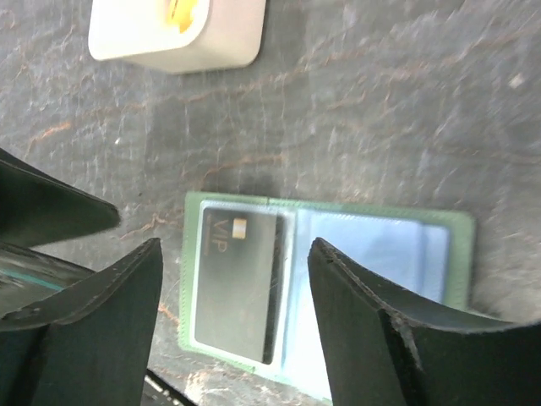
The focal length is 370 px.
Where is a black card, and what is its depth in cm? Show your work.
Location: (242, 234)
Opposite edges: (233, 353), (244, 211)
Apparent size = √((244 - 233)² + (353 - 211)²) = 142 px
Real size ≈ 8.6 cm
Depth = focal length × real size / apparent size = 370 × 8.6 / 142 = 22.4 cm
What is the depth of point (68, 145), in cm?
35.3
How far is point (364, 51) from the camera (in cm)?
19.0
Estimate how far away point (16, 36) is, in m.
0.43
